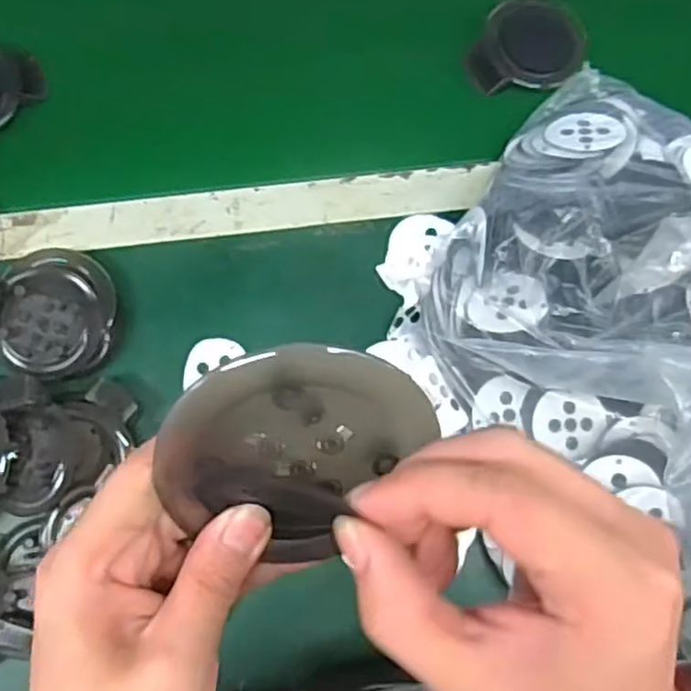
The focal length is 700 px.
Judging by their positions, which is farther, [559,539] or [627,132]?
[627,132]

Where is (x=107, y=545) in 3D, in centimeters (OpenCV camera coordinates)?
(-7.3, 6.1, 20.9)

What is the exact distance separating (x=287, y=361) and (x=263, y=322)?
0.403m

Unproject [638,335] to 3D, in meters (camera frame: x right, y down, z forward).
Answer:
(0.215, -0.007, 0.510)

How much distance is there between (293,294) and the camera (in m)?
0.602

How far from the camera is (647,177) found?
538 millimetres

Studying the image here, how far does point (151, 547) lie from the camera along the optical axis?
21.9cm

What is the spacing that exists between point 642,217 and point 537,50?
0.205m

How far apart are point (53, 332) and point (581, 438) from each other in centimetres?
42.5

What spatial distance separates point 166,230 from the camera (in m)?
0.603

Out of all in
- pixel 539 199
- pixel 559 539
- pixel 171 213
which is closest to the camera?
pixel 559 539

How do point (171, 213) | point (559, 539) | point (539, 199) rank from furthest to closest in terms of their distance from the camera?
1. point (171, 213)
2. point (539, 199)
3. point (559, 539)

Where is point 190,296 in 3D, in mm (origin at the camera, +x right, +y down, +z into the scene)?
(-132, -40, 595)

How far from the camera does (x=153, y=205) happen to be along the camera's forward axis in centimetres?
60.7

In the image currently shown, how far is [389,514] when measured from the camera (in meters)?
0.180

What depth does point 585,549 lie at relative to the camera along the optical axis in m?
0.161

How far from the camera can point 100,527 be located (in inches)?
8.26

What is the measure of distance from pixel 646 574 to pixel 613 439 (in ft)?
1.274

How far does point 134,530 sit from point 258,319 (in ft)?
1.288

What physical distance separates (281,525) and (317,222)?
1.364ft

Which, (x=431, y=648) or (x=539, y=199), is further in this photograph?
(x=539, y=199)

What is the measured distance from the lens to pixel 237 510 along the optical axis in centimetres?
22.1
